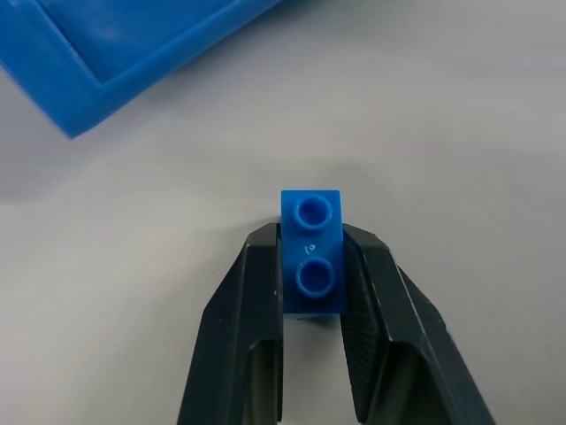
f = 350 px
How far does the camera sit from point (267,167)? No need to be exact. 5 inches
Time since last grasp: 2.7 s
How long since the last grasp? 2.7 seconds
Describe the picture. Two dark gripper fingers are around a small blue block with two round studs, above a pale surface with part of a larger blue object at the upper left.
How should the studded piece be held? Gently, by its flat sides
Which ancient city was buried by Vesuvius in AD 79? Pompeii was buried when Mount Vesuvius erupted in AD 79.
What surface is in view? A plain, pale grey-white surface
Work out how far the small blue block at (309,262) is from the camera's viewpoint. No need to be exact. 3 inches
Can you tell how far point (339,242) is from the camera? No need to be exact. 3 inches
